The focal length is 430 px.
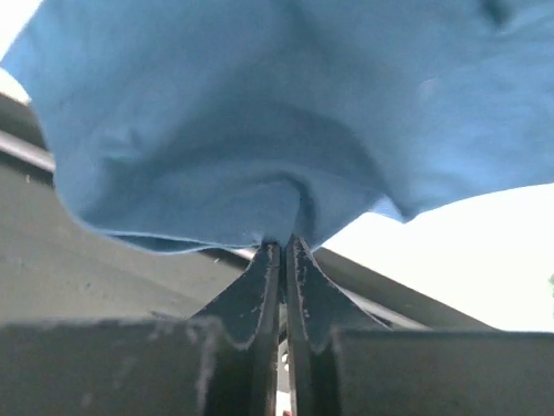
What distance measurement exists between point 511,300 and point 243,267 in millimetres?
167

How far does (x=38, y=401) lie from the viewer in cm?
3.1

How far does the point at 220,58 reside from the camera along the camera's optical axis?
0.163m

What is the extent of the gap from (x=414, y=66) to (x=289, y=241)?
3.44 inches

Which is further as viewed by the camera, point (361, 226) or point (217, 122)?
point (361, 226)

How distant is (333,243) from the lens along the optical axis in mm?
240

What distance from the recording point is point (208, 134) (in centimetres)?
18.0

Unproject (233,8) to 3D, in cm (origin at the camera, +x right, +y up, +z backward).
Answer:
(-1.5, 7.2, -15.2)

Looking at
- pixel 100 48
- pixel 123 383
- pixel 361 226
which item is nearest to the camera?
pixel 123 383

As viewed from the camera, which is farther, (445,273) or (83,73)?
(445,273)

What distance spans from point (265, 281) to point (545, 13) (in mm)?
139

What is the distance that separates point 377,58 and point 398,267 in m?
0.130

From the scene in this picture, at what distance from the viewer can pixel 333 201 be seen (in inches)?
7.74

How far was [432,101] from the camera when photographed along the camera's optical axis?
0.571 ft

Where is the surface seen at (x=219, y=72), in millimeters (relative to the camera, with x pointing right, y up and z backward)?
(-22, 53, -166)

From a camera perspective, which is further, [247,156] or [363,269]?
[363,269]

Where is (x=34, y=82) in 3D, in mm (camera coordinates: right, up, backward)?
(-99, 51, -176)

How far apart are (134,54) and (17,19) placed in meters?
0.052

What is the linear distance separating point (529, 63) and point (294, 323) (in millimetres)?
147

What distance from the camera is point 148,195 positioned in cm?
18.7

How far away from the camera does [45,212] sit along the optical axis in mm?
228

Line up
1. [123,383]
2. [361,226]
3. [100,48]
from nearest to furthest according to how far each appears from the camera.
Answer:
1. [123,383]
2. [100,48]
3. [361,226]

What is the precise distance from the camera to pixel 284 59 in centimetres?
16.6
